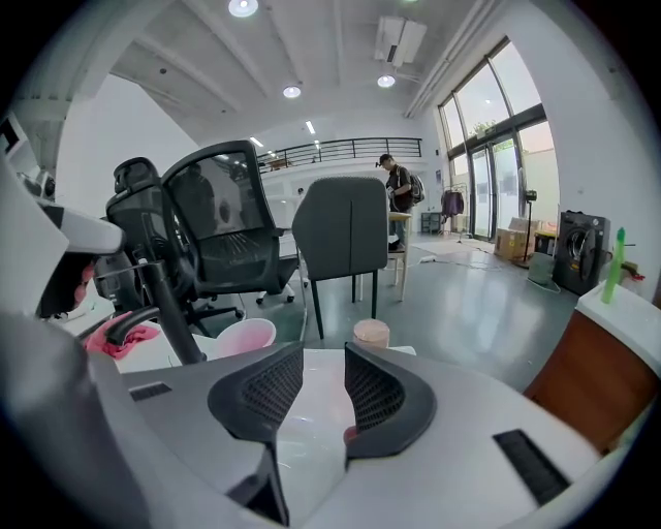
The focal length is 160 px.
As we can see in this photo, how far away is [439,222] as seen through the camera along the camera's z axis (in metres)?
3.91

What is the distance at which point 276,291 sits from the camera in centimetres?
63.7

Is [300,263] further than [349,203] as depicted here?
Yes

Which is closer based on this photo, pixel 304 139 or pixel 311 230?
pixel 311 230

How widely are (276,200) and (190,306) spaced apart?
0.99 metres

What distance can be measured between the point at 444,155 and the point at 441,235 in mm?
2341

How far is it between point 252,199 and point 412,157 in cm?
557.2

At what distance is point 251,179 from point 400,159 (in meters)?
5.39

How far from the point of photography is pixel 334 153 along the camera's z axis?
4338mm

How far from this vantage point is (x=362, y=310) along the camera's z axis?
1.08 meters

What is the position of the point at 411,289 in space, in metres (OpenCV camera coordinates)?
(0.734, 0.222, 1.277)

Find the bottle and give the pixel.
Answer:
(371,333)

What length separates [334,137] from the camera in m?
4.17

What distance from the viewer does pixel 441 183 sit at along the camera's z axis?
360.5cm

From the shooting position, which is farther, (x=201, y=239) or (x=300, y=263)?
(x=300, y=263)

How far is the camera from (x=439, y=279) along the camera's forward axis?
1383 mm

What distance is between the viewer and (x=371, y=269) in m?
0.70

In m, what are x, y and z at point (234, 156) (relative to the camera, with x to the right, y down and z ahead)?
(-0.312, -0.361, 0.412)
